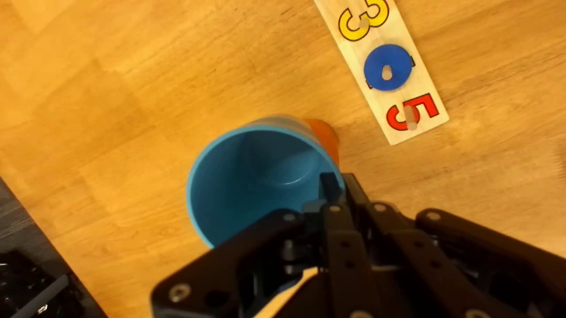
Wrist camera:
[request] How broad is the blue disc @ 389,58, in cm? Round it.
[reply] I'd put it at 4 cm.
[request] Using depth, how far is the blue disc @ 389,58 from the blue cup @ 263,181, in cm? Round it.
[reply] My estimate is 14 cm.
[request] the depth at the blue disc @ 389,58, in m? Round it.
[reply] Maybe 0.26 m.
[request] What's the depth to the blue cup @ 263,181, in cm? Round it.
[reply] Roughly 24 cm.
